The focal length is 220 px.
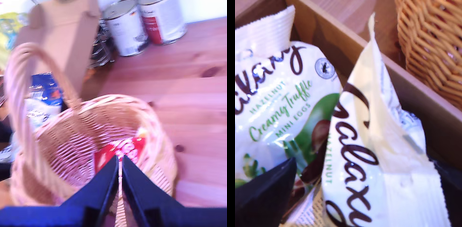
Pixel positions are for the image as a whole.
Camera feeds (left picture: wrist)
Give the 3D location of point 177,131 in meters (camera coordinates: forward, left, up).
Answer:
(0.383, -0.111, -0.031)

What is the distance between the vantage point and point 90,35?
1.522 feet

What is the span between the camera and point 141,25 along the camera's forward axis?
0.57 m

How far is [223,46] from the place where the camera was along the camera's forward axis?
484 millimetres

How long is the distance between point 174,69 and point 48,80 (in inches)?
11.30

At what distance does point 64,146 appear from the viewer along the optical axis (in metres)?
0.38

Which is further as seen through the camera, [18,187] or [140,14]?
[140,14]

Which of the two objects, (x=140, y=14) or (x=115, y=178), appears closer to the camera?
(x=115, y=178)

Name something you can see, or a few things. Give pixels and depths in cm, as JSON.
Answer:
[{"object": "red bag", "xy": [118, 151], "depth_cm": 32.8}]

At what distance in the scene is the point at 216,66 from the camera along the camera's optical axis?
1.480ft

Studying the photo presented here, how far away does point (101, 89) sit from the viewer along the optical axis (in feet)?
1.84

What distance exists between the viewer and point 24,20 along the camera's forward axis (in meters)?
0.66

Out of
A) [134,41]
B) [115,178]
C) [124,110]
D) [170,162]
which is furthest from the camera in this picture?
[134,41]

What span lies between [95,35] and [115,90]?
133mm

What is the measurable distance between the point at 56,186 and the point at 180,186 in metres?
0.20

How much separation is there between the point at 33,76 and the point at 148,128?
0.39m

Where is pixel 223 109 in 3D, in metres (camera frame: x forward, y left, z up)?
(0.375, -0.186, 0.007)

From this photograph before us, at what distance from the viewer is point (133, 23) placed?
1.797 ft
